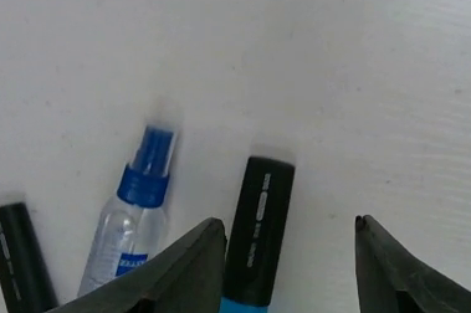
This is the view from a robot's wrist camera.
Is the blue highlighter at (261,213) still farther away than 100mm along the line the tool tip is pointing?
no

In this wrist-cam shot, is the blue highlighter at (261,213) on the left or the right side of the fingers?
left

